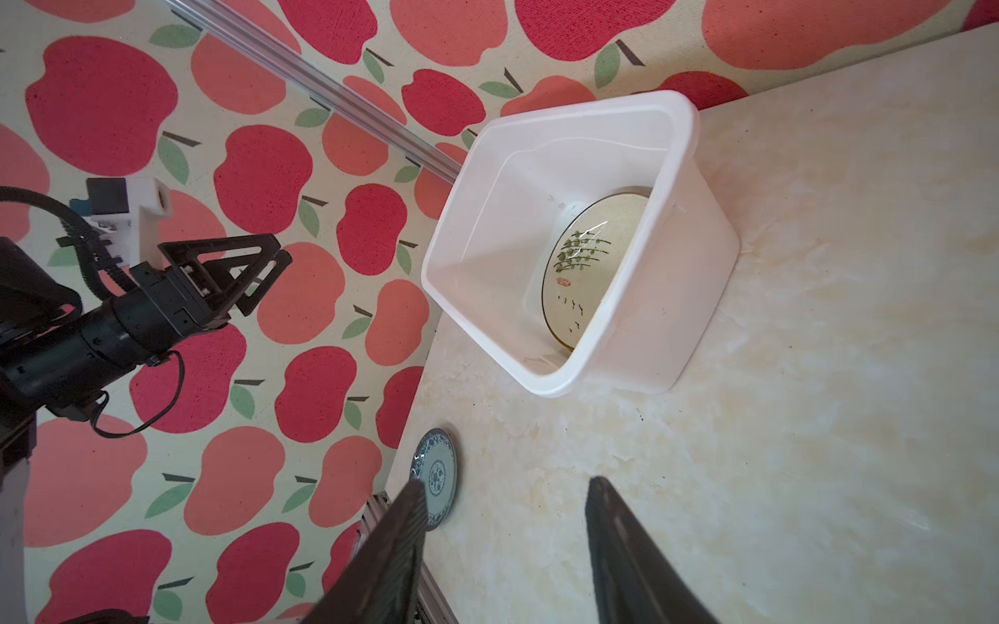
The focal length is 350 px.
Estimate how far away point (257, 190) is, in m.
0.63
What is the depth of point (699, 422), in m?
0.34
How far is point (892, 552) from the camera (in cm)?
22.6
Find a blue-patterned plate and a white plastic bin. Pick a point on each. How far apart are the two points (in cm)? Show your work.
Blue-patterned plate: at (435, 462), depth ≈ 63.4 cm
White plastic bin: at (553, 159), depth ≈ 44.5 cm
Offset across the image ≈ 48.4 cm
Depth offset = 63.4 − 44.5 = 18.9 cm
Distance = √(offset across the image² + depth offset²) = √(48.4² + 18.9²) = 52.0 cm
